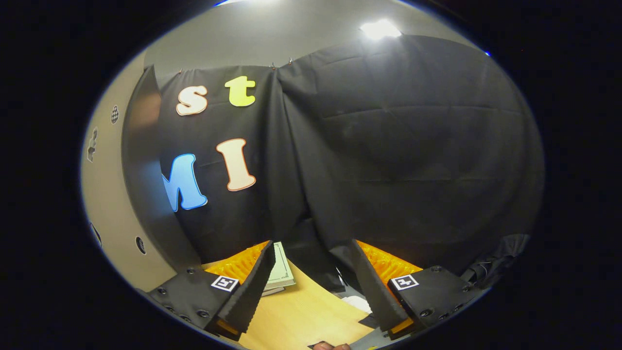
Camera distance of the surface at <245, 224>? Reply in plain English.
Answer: Its depth is about 80.6 centimeters.
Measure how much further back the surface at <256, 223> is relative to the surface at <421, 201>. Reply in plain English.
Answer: Depth difference is 33.4 centimeters.
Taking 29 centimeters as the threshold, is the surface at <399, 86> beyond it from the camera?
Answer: yes
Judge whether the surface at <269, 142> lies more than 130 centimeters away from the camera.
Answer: no
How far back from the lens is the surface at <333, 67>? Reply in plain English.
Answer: Looks like 63.8 centimeters.
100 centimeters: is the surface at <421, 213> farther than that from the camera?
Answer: no
